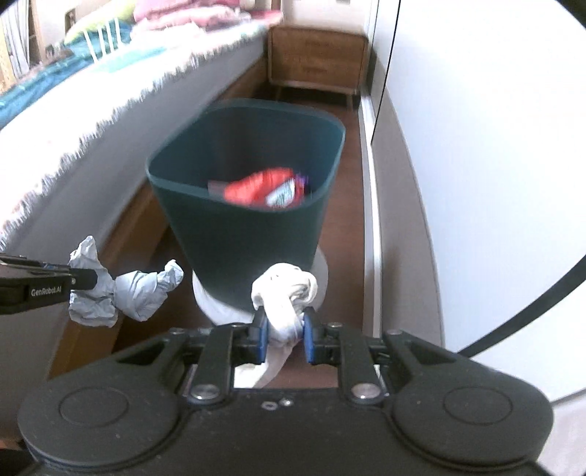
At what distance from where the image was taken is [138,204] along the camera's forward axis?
488mm

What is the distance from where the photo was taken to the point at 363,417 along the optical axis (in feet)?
0.161

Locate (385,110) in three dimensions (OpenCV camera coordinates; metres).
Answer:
(0.299, -0.448, 0.743)

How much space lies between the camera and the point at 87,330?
346mm

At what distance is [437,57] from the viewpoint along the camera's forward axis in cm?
33.2

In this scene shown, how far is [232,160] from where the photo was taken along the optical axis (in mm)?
445

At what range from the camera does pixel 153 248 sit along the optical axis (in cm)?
54.8

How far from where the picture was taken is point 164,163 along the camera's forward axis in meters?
0.313

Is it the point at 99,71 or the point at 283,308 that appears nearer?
the point at 283,308

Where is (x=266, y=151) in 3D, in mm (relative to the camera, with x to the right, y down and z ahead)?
(-40, -169, 439)

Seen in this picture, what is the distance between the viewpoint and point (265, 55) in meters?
1.106

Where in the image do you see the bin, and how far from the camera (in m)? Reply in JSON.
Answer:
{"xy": [253, 234], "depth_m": 0.283}

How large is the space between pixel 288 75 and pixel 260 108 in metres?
1.033

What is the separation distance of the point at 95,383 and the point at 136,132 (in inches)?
20.85

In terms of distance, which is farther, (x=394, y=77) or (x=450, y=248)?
(x=394, y=77)

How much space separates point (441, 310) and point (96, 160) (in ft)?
1.814

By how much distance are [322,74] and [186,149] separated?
3.699ft

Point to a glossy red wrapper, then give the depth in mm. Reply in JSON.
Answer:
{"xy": [264, 189], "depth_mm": 346}

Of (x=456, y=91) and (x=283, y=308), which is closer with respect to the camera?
(x=283, y=308)
